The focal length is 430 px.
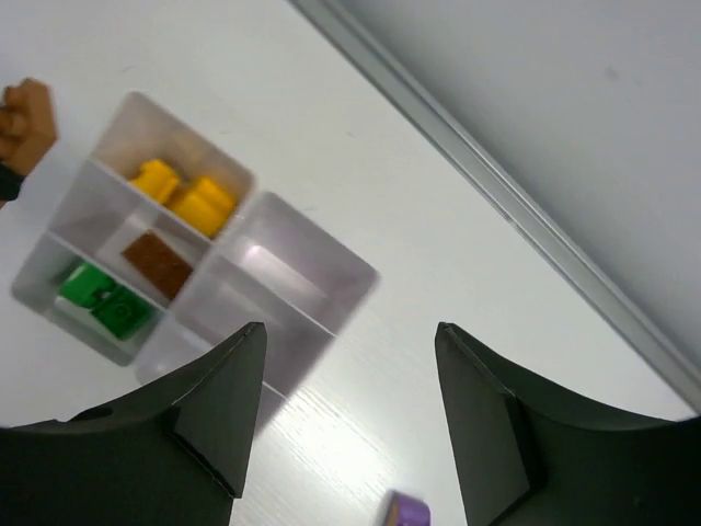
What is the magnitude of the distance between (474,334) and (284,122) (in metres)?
0.283

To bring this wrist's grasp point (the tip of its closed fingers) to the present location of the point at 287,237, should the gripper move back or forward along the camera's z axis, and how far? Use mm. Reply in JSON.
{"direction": "forward", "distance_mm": 182}

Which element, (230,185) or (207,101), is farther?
(207,101)

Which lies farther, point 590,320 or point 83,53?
point 590,320

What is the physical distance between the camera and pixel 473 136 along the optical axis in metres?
0.503

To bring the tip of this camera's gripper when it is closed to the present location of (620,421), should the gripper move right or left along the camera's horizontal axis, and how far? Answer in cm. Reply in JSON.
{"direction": "right", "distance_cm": 4.1}

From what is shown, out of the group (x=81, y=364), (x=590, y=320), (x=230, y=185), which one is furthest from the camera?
(x=590, y=320)

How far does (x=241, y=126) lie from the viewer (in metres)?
0.407

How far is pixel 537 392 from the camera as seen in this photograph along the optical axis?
84 mm

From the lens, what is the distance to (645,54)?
32.6cm

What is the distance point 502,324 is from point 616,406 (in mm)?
162

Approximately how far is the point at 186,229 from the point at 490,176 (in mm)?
346

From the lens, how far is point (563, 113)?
1.346ft

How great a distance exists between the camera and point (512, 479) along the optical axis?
0.259 feet

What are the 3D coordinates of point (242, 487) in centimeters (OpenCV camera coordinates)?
(-3.2, 6.0, 11.7)

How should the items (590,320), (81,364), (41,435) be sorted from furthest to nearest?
(590,320) > (81,364) > (41,435)

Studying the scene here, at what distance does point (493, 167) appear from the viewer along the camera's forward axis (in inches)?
19.46

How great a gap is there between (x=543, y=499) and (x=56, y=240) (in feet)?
1.051

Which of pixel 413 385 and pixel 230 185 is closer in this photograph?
pixel 230 185

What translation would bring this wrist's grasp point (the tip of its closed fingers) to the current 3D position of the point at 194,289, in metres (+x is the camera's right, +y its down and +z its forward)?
(-0.104, -0.008, 0.130)

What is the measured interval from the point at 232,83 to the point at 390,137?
0.538 ft

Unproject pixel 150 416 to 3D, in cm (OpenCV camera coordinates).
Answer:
(-3.4, 2.4, 6.9)

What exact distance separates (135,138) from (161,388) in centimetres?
25.7

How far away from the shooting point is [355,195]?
0.427 metres

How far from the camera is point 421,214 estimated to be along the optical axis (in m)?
0.442

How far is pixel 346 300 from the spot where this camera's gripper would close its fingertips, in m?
0.174

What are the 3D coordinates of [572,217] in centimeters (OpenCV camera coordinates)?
(24.8, -5.9, 49.7)
